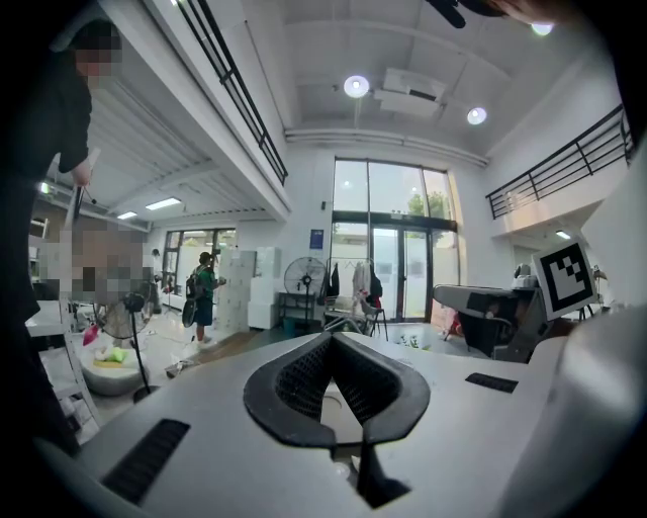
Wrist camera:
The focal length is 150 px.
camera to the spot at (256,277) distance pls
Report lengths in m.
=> 2.91 meters
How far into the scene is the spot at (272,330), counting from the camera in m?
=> 2.73 meters
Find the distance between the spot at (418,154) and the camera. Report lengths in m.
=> 3.55 meters
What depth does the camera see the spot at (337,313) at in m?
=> 2.92 meters
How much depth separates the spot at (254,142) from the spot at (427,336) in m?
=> 0.90 meters
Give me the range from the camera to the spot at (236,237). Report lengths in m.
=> 3.53 meters
